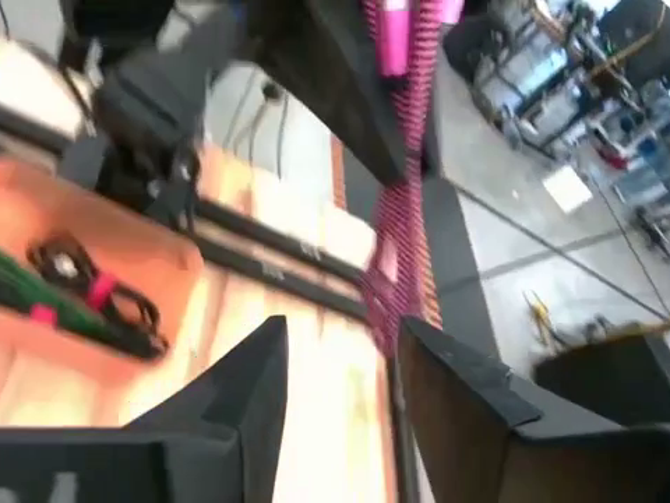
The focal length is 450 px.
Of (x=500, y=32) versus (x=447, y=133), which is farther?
(x=500, y=32)

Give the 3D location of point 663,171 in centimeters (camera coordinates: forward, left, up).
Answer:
(512.2, -354.5, 86.7)

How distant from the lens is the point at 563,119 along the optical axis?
466.2 cm

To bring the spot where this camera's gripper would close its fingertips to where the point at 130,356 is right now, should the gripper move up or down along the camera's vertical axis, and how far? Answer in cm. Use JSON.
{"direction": "down", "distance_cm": 5.8}

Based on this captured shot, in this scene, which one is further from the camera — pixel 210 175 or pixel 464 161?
pixel 464 161

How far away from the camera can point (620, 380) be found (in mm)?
2091

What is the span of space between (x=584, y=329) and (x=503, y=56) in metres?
2.886

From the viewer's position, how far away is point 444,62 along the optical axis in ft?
15.328

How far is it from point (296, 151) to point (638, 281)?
3.805 metres

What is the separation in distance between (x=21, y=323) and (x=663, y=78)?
490.4 centimetres

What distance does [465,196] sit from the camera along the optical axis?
3.171m

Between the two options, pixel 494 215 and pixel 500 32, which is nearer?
pixel 494 215

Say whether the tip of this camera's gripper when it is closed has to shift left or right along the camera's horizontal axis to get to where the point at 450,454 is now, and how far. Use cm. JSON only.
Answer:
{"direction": "right", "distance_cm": 1.7}

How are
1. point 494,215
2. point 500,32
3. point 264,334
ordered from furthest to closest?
1. point 500,32
2. point 494,215
3. point 264,334

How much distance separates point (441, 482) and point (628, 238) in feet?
19.135

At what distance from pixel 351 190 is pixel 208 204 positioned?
1844 millimetres

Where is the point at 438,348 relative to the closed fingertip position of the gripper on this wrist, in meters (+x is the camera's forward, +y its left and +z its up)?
(-0.022, -0.017, 0.001)

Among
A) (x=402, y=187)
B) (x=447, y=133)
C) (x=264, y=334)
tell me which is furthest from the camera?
(x=447, y=133)

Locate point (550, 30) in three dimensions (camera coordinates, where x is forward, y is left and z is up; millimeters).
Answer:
(4360, -2005, 2065)

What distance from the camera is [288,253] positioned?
0.557 meters

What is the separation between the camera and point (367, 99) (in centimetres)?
14.2

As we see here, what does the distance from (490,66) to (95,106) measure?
4.972 m

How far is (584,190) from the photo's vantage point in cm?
426.8

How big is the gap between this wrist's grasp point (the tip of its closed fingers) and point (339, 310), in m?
0.463

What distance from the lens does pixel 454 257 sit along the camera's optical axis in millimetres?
2603

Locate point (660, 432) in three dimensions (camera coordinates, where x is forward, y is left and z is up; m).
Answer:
(0.041, -0.028, -0.016)

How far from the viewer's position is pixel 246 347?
0.084 meters
